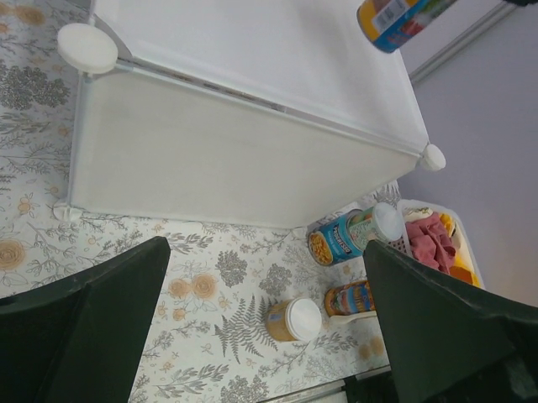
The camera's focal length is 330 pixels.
Q1. Robot, how far forward along the gripper's pointing direction is the white lid at (303, 315) from your fingertips? Measure in centimeters. No need to be exact. Spell it out.
A1. eleven centimetres

Q2. Relative to my gripper, is the white lid at (303, 315) on the left or the right?
A2. right

